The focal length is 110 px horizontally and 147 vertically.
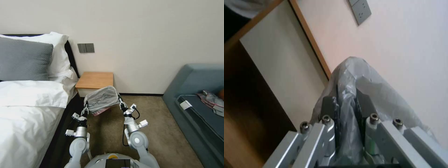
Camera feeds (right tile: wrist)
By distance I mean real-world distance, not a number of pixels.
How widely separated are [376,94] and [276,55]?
278mm

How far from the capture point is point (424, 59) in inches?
24.76

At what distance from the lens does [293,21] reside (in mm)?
300

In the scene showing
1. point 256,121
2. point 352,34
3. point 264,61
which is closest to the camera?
point 264,61

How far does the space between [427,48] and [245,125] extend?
92.2 cm

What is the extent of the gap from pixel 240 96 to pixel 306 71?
1.241 feet

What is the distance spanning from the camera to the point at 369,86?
0.499ft

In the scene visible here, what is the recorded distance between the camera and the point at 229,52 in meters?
0.31

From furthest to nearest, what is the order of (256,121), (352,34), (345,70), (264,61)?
(352,34) > (256,121) > (264,61) > (345,70)

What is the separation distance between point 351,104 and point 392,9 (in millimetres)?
602

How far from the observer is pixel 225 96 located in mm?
428

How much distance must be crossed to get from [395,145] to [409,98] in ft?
2.35

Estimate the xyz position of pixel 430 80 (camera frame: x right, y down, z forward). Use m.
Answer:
(0.542, -0.023, 0.653)

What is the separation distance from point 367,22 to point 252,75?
63.2cm

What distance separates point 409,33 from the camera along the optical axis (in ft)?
1.96

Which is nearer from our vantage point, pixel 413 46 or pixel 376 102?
pixel 376 102

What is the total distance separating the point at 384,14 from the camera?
58.1 cm

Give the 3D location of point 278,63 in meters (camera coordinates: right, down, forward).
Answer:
(-0.162, -0.045, 0.315)

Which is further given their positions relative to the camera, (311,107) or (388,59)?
(388,59)

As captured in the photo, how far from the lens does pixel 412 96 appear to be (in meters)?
0.66

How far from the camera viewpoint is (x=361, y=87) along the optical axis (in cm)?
15.0

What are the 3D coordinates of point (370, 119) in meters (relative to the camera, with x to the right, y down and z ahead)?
(0.028, 0.021, 0.095)

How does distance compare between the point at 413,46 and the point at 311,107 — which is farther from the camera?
the point at 413,46
